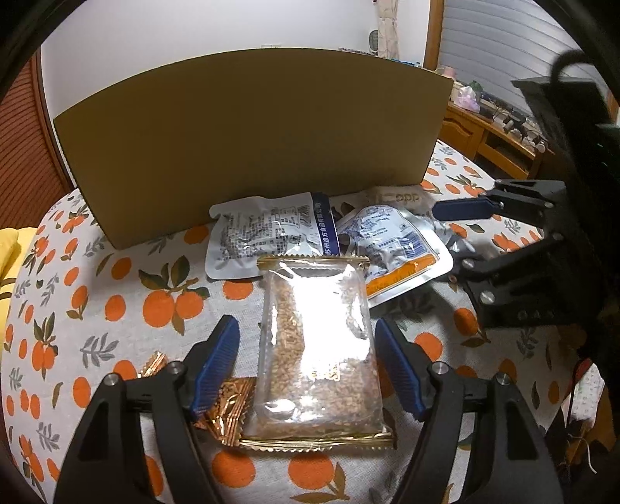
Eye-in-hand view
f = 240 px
Prompt: Distance from pixel (x=471, y=215) to pixel (x=271, y=227)? Answer in centimetres.
Response: Around 15.0 cm, point to point.

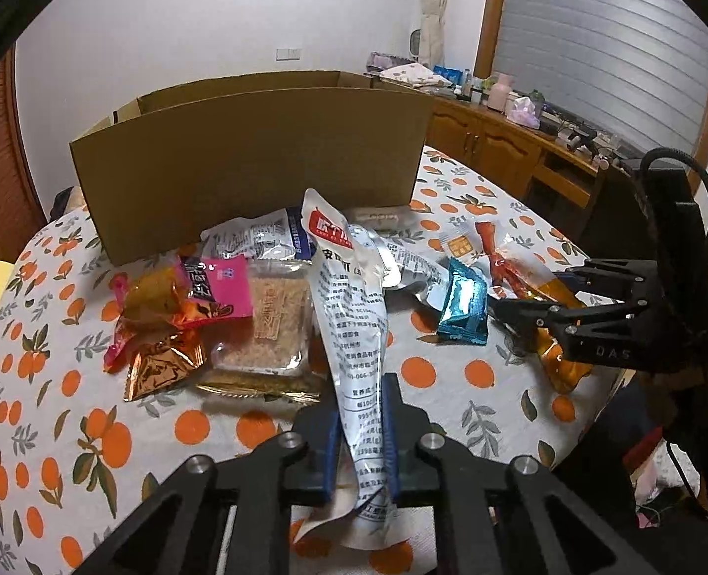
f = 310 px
Prompt: Distance from pixel (x=277, y=80) to pixel (x=246, y=143)? Answer in centimetres.
Response: Around 24.0 cm, point to point.

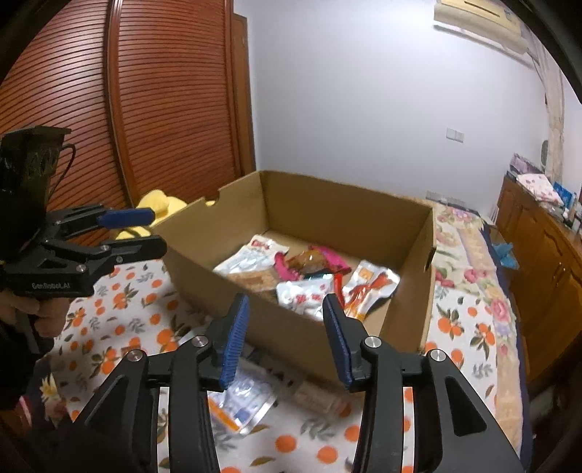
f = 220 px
Prompt: Distance from pixel (x=354, y=60) to pixel (x=151, y=348)? Answer in centimetres.
Response: Around 210.6 cm, point to point.

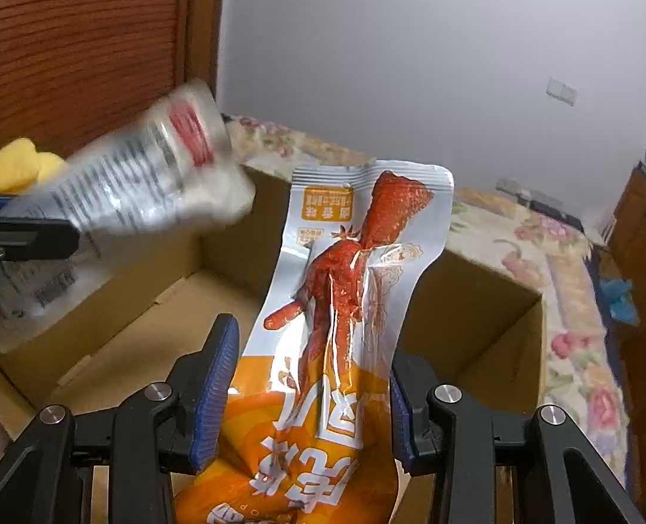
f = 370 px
Prompt: Distance from pixel (x=517, y=105) to pixel (x=554, y=230)? Answer in centimetres.
Response: Around 81.9 cm, point to point.

